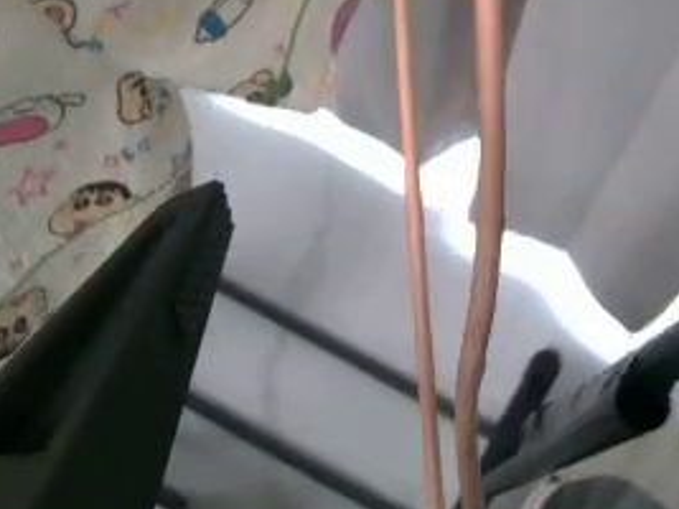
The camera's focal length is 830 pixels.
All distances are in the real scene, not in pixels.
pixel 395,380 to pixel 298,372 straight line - 12.3cm
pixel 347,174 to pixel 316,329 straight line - 21.7cm
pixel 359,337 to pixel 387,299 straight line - 6.2cm
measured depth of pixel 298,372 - 107.5cm
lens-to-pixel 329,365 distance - 107.4cm
